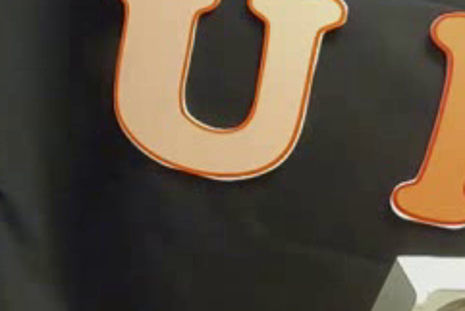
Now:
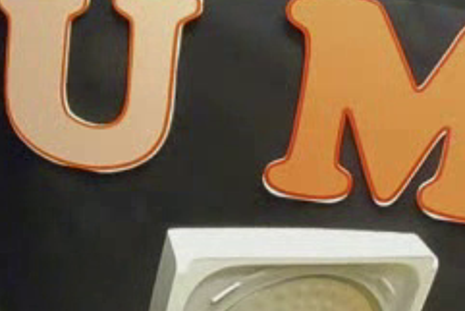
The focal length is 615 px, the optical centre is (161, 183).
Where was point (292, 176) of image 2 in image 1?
[420, 199]
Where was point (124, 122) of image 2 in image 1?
[248, 129]
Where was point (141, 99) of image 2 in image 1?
[270, 106]
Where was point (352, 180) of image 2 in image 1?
out of view
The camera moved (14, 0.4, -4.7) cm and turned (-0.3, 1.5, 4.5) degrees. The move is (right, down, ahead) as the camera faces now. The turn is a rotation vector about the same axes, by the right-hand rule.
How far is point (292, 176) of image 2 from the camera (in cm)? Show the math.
Same point in image 1: (420, 199)
Lens distortion: too large to triangulate
Estimated depth ~ 79.4 cm
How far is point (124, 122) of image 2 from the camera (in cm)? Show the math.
Same point in image 1: (248, 129)
Lens distortion: too large to triangulate
Estimated depth ~ 85.5 cm
